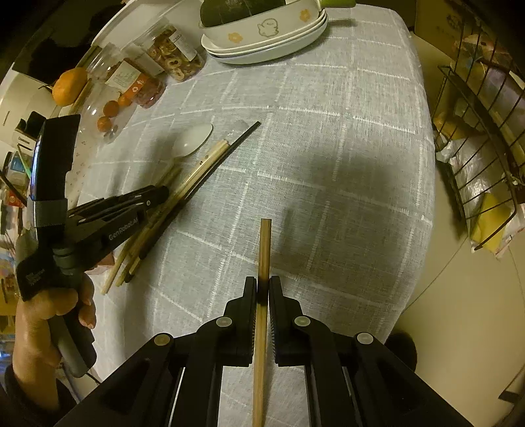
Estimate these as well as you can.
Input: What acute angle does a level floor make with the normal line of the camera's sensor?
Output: 67 degrees.
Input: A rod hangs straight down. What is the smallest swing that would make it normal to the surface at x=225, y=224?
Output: 0 degrees.
